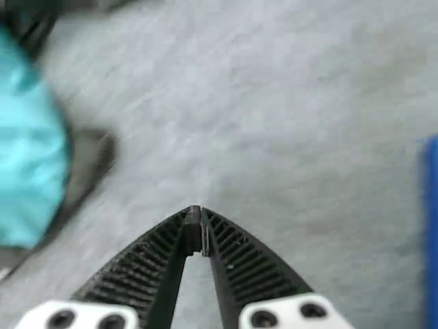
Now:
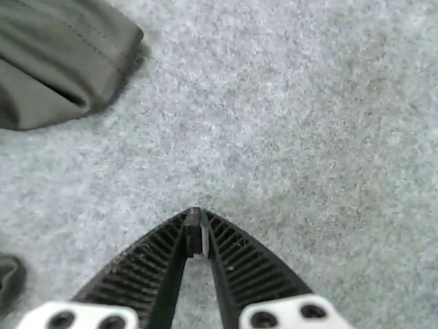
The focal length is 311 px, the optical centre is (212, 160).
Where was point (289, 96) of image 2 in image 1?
out of view
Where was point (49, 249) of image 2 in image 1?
[132, 120]
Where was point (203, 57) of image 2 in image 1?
out of view
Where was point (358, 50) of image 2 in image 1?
out of view
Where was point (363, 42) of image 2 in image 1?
out of view
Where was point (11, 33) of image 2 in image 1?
out of view
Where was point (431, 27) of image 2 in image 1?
out of view
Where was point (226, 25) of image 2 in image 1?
out of view
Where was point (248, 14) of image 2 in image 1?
out of view
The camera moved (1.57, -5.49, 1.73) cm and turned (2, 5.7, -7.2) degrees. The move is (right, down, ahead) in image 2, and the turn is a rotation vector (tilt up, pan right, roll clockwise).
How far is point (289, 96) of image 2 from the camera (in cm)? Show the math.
In image 1: out of view, so can't triangulate
Depth ≈ 14.0 cm
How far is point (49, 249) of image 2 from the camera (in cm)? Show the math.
In image 1: (132, 120)
Lens distortion: small
Without the rotation = (132, 120) rotated by (-2, -5.7, 7.2) degrees = (104, 118)
Shift in y = 118 − 249 = -131 px
Pixels from centre = 118 − 160 = -42 px
Depth = (focal length × move down − pixels from centre × move ahead) / shift = (311 × (-5.49) − (-42) × 1.73) / (-131) = (-1707.39 − (-72.66)) / (-131) = -1634.73 / (-131) = 12.5 cm
